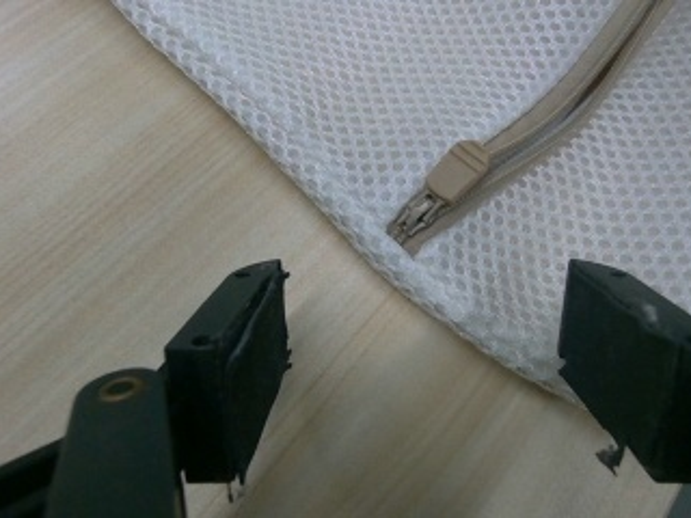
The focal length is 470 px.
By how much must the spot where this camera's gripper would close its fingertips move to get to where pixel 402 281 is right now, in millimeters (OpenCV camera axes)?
(-5, -2, 7)

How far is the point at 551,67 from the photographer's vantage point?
14.2 cm

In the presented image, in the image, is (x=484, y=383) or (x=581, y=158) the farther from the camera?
(x=581, y=158)

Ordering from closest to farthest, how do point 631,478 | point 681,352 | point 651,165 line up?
point 681,352 < point 631,478 < point 651,165

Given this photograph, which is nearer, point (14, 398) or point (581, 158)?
point (14, 398)

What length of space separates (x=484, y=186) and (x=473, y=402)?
58 mm

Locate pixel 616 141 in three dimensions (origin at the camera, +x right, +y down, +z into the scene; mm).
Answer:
(83, -36, 135)

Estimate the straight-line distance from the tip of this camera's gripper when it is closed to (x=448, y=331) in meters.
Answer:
0.013

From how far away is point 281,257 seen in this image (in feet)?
0.402

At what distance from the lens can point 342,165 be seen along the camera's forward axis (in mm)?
132

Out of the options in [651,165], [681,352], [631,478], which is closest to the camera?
[681,352]

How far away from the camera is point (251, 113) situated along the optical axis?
136mm

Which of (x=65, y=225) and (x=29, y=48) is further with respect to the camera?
(x=29, y=48)

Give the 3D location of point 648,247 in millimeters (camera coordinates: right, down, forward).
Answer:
(84, -3, 122)

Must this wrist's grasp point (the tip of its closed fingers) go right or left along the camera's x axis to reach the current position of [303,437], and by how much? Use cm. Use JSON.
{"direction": "left", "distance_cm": 2.9}

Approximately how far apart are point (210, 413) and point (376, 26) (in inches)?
5.10

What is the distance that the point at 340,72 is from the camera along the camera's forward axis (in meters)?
0.145

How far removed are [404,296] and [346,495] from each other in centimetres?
4.8

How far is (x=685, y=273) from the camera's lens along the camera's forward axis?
0.117 metres

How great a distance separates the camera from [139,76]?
0.143 m

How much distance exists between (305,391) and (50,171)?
0.090m

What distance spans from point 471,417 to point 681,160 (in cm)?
9.8

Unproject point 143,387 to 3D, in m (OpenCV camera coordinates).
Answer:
(-0.028, 0.018, 0.067)

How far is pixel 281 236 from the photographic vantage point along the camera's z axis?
0.125 metres

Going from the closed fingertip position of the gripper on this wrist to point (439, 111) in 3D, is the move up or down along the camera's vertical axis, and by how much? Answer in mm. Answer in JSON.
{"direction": "up", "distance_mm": 52}

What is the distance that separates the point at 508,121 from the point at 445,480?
10.0 cm

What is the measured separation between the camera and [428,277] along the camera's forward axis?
11.9cm
